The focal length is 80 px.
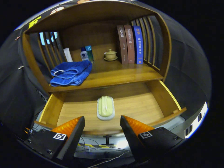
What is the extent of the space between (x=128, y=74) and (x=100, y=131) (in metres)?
0.296

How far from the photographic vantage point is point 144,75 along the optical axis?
1.015 feet

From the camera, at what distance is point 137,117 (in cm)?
27.9

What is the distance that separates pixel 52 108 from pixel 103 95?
270mm

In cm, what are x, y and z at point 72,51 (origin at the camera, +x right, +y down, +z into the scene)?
(-28.6, -28.7, 47.3)

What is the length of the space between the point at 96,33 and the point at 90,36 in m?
0.052

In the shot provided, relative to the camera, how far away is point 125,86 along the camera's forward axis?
1.432ft

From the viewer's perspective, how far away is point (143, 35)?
1.005 feet

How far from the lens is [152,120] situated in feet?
0.845

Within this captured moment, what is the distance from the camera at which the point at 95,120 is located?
0.279 metres

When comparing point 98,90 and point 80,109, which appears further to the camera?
point 98,90

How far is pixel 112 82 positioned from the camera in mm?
289

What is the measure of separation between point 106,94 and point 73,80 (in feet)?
0.624

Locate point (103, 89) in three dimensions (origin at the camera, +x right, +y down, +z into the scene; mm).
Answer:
(-46, 38, 425)

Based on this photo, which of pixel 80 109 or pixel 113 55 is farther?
pixel 113 55

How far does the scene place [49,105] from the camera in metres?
0.233

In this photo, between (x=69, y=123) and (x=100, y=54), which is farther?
(x=100, y=54)
